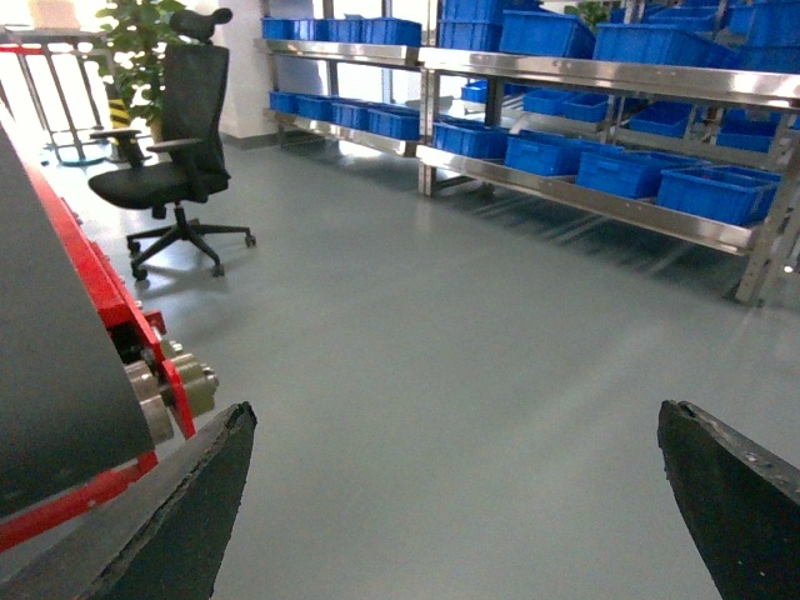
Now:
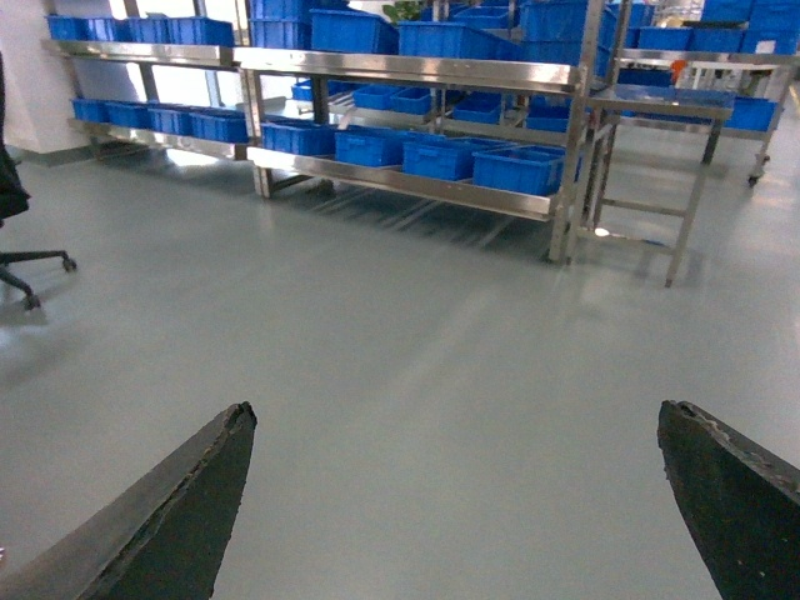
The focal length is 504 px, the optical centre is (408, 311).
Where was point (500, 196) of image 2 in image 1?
[687, 221]
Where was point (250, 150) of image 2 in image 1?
[420, 148]
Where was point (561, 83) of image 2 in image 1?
[790, 96]
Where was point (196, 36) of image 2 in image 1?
[387, 37]
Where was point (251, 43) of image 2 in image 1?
[438, 43]
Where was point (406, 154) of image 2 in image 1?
[583, 165]
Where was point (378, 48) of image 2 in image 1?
[570, 51]
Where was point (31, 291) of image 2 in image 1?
[219, 261]
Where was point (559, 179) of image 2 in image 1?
[766, 208]
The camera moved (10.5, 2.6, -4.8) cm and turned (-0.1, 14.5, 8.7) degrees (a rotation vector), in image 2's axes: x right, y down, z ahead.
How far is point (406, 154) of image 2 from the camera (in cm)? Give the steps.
Same point in image 1: (583, 165)
Lens distortion: small
Corrected for the turn = (583, 165) rotated by (0.1, -14.5, -8.7) degrees = (427, 157)
Parallax in x = 427 - 406 = 21 px
Pixels from centre = 427 - 408 = 19 px
Depth = (focal length * move right - pixels from centre * move ahead) / parallax = (504 * 10.5 - 19 * (-4.8)) / 21 = (5292 - (-91.2)) / 21 = 5383.2 / 21 = 256.3 cm
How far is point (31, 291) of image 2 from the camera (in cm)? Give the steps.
Same point in image 1: (219, 261)
Lens distortion: small
Corrected for the turn = (219, 261) rotated by (0.1, -14.5, -8.7) degrees = (48, 297)
Parallax in x = 48 - 31 = 17 px
Pixels from centre = 48 - 408 = -360 px
Depth = (focal length * move right - pixels from centre * move ahead) / parallax = (504 * 10.5 - (-360) * (-4.8)) / 17 = (5292 - 1728) / 17 = 3564 / 17 = 209.6 cm
